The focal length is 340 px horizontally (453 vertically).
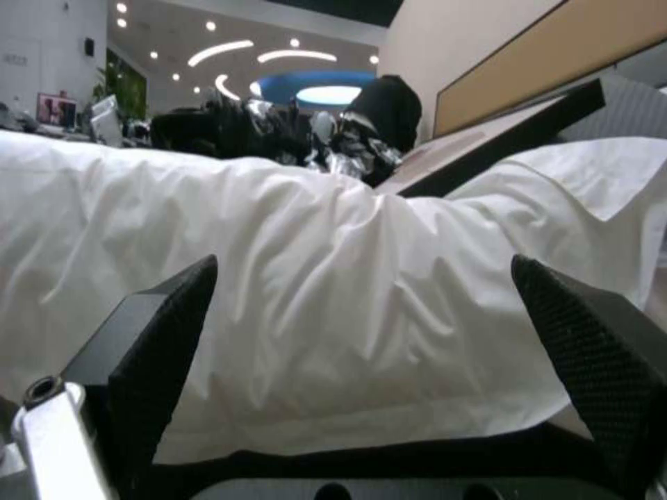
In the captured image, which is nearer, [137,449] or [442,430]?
[137,449]

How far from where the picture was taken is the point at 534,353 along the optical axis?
288 millimetres

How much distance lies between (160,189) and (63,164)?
0.088 metres

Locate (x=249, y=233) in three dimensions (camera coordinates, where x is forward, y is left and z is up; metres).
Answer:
(0.282, 0.070, 0.009)

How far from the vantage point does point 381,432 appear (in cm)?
29.4

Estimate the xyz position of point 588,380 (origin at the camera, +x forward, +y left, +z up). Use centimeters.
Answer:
(8.9, -6.8, -2.7)

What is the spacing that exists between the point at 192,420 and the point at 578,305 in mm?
280

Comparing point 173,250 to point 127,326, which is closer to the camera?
point 127,326

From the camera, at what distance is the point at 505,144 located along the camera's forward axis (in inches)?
14.89

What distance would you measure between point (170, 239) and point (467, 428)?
28.3 centimetres

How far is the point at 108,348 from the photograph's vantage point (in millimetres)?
78

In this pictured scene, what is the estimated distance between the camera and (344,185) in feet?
1.028

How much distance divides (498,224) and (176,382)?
285 mm

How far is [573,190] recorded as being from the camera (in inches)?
12.54

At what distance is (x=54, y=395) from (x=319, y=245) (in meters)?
0.222

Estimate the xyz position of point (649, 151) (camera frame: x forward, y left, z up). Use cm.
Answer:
(31.8, -29.8, 6.8)

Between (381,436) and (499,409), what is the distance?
104 mm

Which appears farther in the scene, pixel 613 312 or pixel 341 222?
pixel 341 222

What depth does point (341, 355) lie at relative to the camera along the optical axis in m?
0.280

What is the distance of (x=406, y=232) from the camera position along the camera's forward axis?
290mm

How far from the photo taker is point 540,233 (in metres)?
0.300
